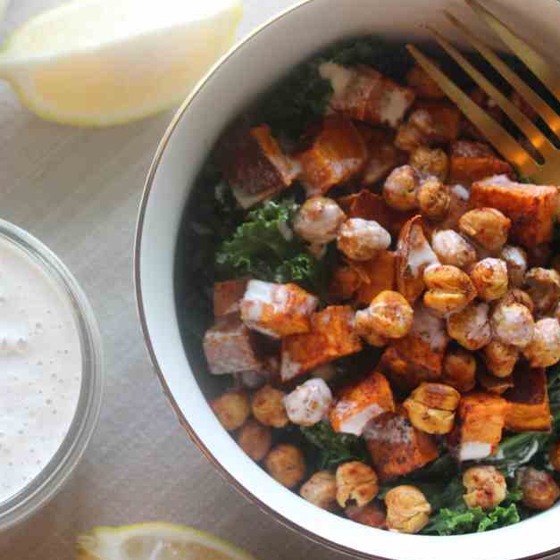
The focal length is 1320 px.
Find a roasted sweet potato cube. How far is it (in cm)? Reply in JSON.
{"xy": [520, 207], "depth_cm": 29.9}
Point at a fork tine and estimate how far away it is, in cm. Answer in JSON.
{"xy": [500, 100], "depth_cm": 31.0}
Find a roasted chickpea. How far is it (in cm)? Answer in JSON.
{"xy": [387, 315], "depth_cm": 29.2}
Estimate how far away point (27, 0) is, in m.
0.343
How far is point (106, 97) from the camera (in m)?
0.330
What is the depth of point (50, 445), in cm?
31.7
